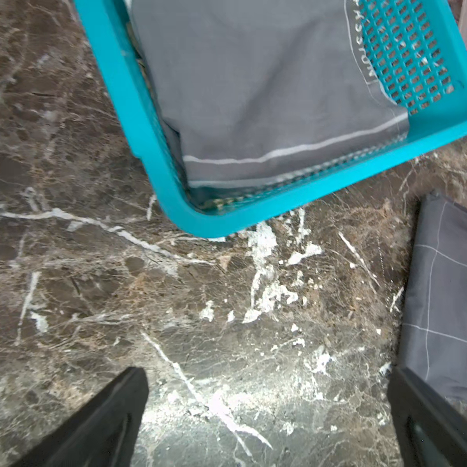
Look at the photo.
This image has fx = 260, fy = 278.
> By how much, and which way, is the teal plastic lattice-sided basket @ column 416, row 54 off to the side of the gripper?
Right 0.168 metres.
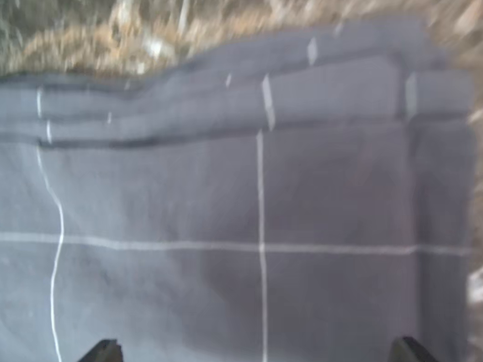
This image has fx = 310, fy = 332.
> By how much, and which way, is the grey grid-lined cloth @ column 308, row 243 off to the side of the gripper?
Right 0.022 metres.
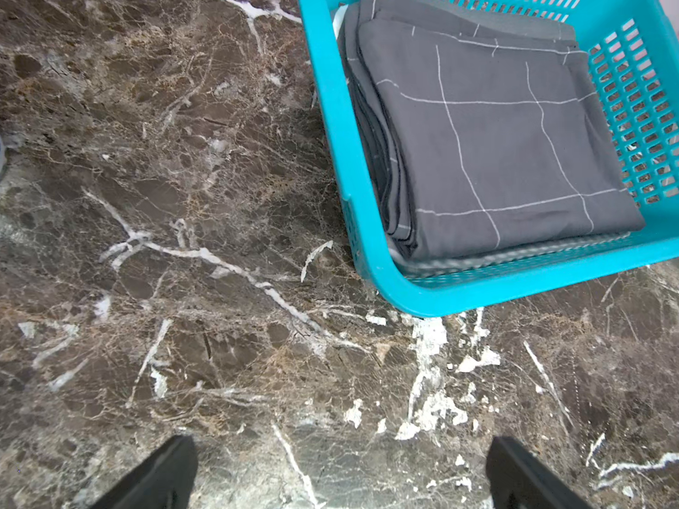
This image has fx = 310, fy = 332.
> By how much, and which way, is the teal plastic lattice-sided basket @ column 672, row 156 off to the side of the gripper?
Right 0.289 metres.
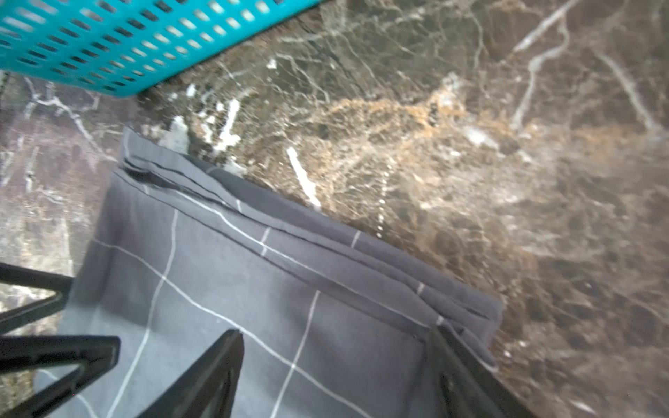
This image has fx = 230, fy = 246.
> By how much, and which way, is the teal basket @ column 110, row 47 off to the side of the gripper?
Left 0.137 metres.
